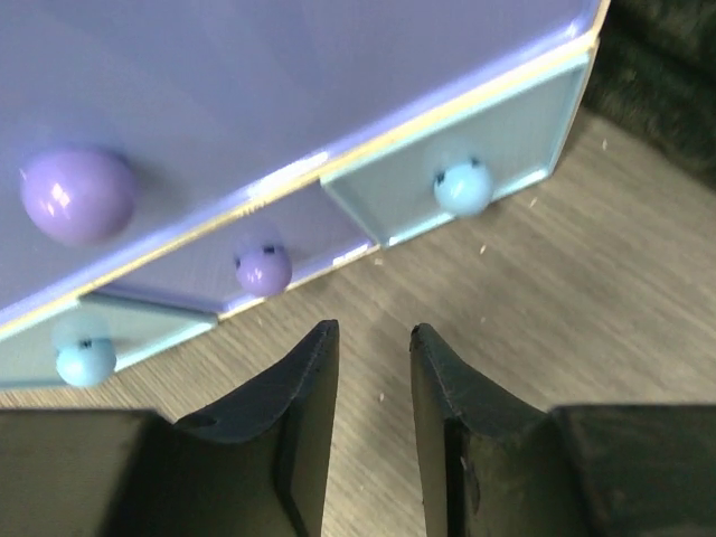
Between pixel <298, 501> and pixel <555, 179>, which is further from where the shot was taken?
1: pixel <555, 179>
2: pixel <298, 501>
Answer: 1
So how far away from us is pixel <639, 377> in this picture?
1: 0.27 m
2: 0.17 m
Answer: 2
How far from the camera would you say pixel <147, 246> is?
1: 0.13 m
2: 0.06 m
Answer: 1
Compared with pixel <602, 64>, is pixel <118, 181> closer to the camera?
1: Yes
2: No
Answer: 1
